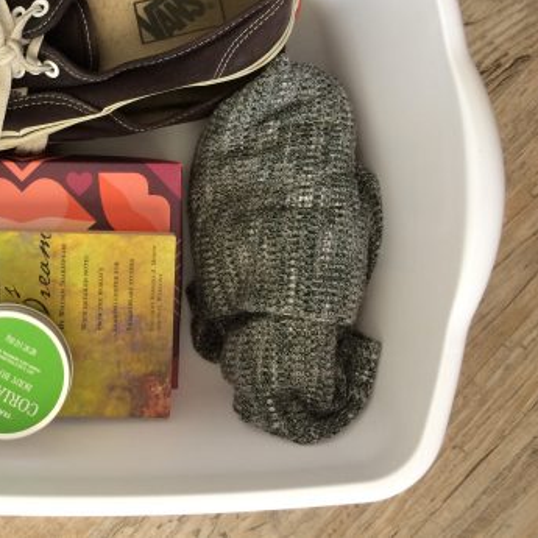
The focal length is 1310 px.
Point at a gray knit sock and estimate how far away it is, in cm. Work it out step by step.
Pixel: (286, 253)
Opposite edges: (276, 60), (295, 440)
Span in pixels = √((295 − 276)² + (440 − 60)²) = 380 px
True span ≈ 21.1 cm
Depth = focal length × true span ÷ span in pixels = 1310 × 21.1 ÷ 380 = 72.7 cm
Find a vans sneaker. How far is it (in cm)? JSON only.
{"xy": [50, 41], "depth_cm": 73.8}
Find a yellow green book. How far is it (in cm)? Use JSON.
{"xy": [61, 289], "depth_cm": 72.4}
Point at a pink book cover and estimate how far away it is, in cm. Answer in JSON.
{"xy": [33, 200], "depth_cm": 73.9}
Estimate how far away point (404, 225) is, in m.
0.72
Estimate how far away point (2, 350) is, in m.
0.69
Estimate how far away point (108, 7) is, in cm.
74.3
